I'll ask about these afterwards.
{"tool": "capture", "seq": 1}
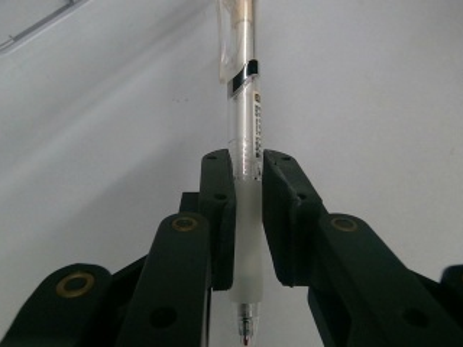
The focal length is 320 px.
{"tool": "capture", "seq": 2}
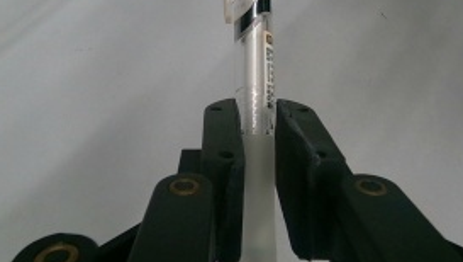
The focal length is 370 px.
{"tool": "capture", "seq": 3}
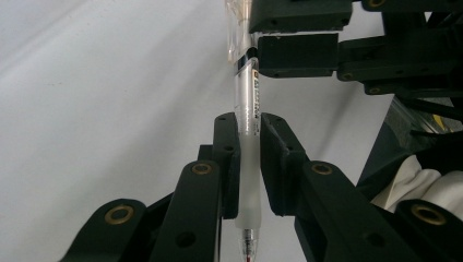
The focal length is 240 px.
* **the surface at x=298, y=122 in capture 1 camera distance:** 161 mm
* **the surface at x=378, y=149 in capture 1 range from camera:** 170 mm
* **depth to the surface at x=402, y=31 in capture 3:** 123 mm
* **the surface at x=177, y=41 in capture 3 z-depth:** 176 mm
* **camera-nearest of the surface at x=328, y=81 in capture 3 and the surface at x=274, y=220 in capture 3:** the surface at x=274, y=220 in capture 3
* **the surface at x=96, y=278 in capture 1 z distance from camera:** 60 mm
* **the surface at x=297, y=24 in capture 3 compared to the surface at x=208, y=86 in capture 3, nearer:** the surface at x=297, y=24 in capture 3
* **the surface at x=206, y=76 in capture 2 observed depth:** 184 mm
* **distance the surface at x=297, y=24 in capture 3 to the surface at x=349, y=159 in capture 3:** 153 mm
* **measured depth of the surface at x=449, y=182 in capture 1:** 178 mm
